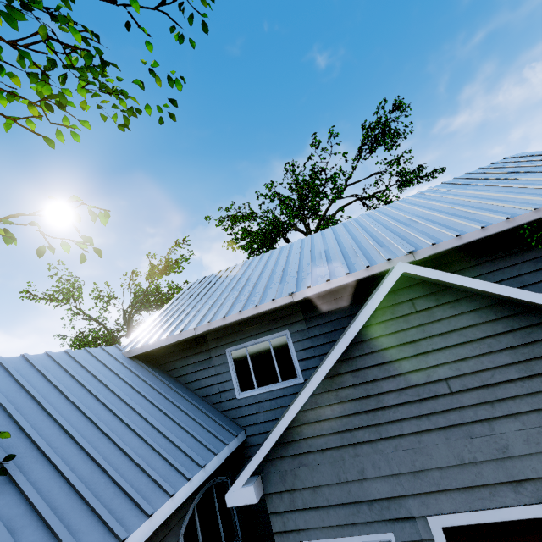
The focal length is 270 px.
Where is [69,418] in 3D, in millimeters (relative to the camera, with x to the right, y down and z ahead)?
(-3859, 2835, 5199)

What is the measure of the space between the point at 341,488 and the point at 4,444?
16.9 ft

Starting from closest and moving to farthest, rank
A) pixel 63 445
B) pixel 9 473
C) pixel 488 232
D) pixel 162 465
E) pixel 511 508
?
pixel 511 508, pixel 9 473, pixel 63 445, pixel 162 465, pixel 488 232

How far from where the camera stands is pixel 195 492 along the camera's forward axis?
5.71m

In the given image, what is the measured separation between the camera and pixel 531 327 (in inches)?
137

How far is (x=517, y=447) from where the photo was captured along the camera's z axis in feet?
10.8

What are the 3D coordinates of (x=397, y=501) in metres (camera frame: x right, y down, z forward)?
(1.68, 3.06, 3.60)

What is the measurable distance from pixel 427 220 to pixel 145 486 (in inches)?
354

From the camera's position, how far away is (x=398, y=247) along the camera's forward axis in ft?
22.5

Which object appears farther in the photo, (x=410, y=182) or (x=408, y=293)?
(x=410, y=182)

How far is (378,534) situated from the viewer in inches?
142

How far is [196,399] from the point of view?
7.80 metres

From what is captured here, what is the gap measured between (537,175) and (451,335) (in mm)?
7079

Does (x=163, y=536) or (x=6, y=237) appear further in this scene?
(x=163, y=536)

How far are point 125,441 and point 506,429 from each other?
20.3ft

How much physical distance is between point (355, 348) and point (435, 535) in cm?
239

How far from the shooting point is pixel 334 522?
12.4 feet

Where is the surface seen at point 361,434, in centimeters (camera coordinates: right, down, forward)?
(129, 233, 388)

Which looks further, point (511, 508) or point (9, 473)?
point (9, 473)

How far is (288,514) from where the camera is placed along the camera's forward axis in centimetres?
399

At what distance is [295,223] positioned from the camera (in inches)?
1398

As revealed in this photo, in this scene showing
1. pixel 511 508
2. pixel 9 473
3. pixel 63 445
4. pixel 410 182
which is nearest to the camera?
pixel 511 508

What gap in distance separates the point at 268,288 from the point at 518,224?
6.02 meters
